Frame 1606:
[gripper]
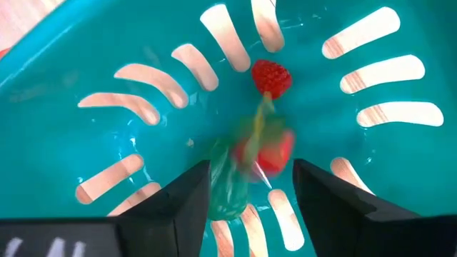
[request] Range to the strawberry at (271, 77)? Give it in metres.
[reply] Close to 0.153 m.
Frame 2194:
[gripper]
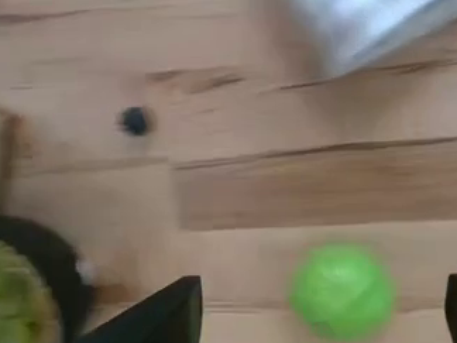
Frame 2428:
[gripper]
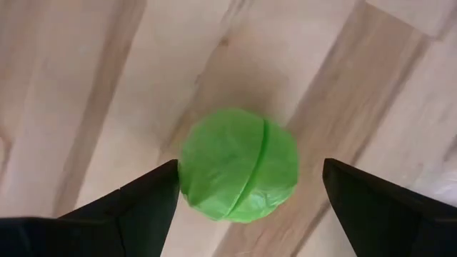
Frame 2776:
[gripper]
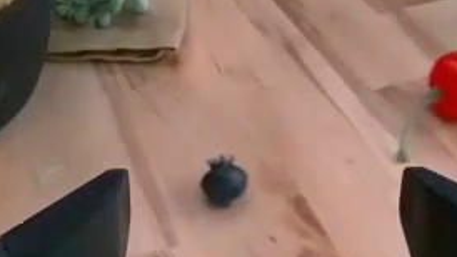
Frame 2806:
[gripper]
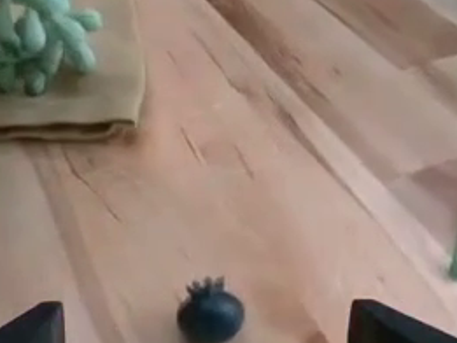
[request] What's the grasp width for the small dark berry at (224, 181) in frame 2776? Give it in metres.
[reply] Roughly 0.015 m.
